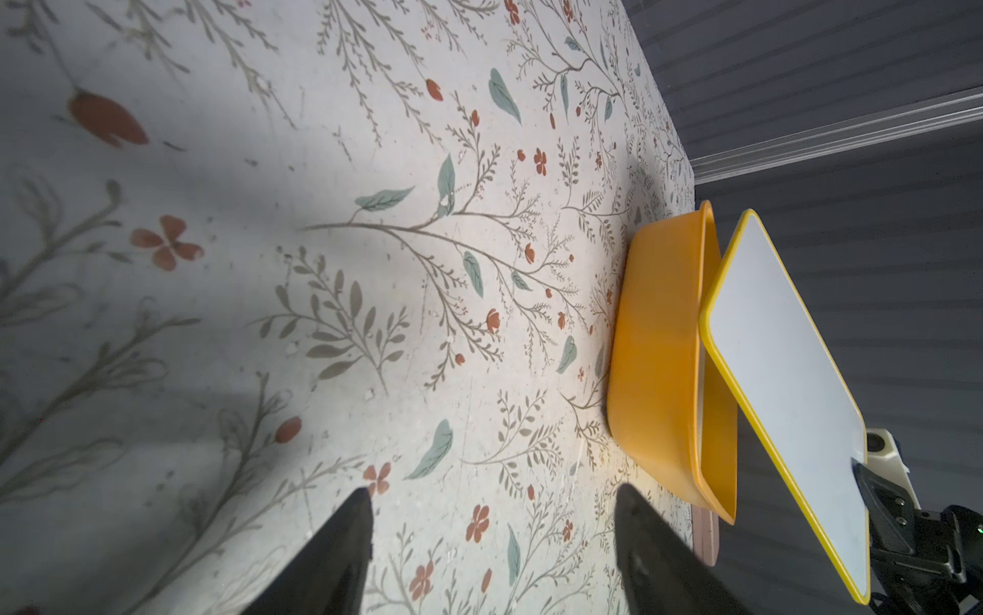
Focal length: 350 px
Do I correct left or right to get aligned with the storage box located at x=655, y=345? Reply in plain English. In this image, the storage box located at x=655, y=345 sits on the gripper's right.
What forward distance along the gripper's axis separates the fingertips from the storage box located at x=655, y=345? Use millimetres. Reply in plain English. Counting only the direction the gripper points, the storage box located at x=655, y=345 is ahead of the jaw tips by 167 mm.
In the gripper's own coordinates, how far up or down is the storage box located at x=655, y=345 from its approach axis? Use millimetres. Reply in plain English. The up/down offset of the storage box located at x=655, y=345 from the tool axis, in the tool frame, is 60 mm down.
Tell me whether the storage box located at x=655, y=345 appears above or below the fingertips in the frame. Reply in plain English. The storage box located at x=655, y=345 appears above the fingertips in the frame.
